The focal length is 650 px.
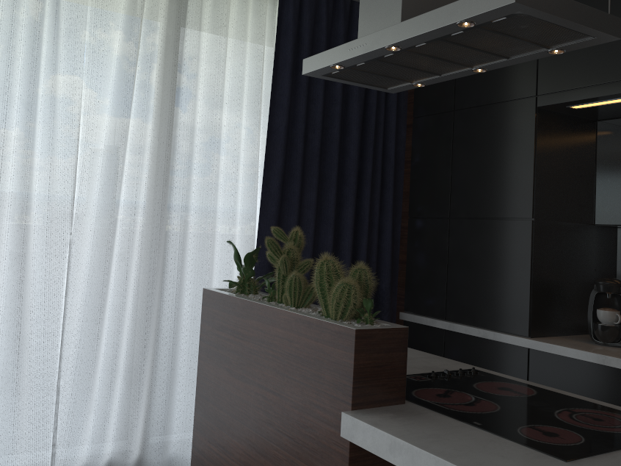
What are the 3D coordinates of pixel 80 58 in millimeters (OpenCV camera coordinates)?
(-1064, -806, 2981)

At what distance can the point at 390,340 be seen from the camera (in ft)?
5.72

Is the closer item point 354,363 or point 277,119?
point 354,363

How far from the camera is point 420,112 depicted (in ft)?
12.5

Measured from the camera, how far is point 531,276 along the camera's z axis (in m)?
3.09

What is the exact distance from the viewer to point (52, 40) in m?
2.90

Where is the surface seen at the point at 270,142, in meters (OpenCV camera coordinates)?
(-0.21, -0.48, 3.45)

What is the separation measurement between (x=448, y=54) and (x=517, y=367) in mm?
1718

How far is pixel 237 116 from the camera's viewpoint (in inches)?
134

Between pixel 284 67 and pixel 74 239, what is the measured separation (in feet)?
4.56

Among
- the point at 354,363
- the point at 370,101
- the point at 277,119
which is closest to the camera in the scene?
the point at 354,363

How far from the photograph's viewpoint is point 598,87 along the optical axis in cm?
279

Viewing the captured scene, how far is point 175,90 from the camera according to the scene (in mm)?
3180

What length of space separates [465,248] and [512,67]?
973 mm

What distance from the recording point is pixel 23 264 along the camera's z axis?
2.87m

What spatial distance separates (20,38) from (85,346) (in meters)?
1.42

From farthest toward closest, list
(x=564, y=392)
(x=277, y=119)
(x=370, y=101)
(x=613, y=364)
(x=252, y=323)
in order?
1. (x=370, y=101)
2. (x=277, y=119)
3. (x=613, y=364)
4. (x=252, y=323)
5. (x=564, y=392)

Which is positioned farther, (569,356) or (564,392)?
(569,356)

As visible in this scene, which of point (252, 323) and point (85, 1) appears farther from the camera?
point (85, 1)

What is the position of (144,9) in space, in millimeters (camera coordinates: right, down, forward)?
(-821, -1107, 3166)

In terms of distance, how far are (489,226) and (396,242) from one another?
743 millimetres

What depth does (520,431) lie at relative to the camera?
1.56 m

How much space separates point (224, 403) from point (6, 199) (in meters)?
1.38
